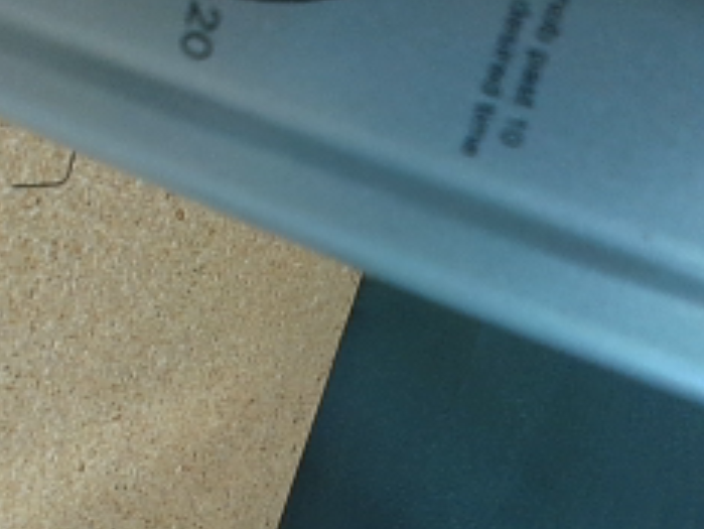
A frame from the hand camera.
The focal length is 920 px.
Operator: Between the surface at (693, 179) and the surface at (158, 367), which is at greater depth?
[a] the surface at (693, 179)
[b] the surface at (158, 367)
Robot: [b]
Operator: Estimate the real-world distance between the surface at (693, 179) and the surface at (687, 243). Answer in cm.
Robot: 0.4 cm.
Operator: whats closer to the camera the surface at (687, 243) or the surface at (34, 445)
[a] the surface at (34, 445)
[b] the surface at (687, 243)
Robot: [b]
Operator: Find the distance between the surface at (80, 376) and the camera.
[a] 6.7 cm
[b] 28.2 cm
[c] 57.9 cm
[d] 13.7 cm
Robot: [b]
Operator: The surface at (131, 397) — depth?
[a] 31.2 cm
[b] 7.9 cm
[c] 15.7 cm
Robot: [a]
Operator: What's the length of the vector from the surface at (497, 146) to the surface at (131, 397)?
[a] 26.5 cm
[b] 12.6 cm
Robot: [a]
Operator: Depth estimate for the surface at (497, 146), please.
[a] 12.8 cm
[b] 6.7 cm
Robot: [b]
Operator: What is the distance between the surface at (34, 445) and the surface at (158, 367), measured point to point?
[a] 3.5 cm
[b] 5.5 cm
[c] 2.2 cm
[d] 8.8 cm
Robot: [b]
